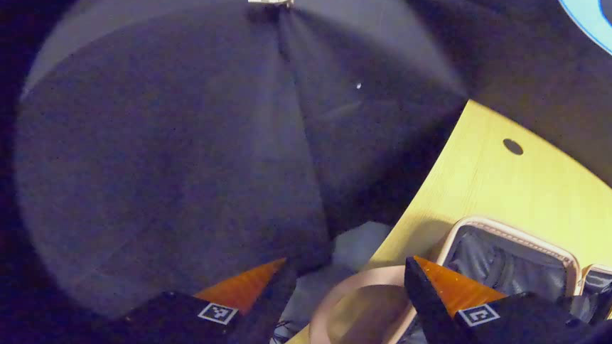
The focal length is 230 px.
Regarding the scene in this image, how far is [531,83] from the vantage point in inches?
9.70

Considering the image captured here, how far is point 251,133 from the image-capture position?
0.42m

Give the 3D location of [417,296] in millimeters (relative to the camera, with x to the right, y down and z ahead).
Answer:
(56, 81, 99)

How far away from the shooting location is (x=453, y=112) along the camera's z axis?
0.46m

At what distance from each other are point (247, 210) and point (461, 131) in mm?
495

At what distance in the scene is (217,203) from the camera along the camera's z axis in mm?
458

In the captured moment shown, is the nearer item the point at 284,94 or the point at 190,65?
the point at 190,65

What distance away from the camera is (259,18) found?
0.982ft

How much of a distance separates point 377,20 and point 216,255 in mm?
698

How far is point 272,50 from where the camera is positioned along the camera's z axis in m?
0.35

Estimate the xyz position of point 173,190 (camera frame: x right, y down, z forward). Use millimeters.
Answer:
(-259, 43, 389)

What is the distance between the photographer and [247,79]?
362 millimetres

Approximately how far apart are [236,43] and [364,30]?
0.23m

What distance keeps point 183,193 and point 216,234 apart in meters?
0.15

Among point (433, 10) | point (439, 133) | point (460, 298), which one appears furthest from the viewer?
point (439, 133)

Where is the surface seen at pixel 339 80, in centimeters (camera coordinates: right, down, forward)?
(6.1, -21.0, 43.0)

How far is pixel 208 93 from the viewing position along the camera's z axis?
13.41 inches

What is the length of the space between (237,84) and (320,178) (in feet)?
1.07

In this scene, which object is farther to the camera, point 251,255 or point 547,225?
point 251,255

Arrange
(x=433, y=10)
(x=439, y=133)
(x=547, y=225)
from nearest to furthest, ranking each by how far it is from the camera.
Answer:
(x=547, y=225) < (x=433, y=10) < (x=439, y=133)

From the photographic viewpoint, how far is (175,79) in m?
0.29

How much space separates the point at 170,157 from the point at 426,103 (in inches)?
21.80

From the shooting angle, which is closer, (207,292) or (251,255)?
(207,292)
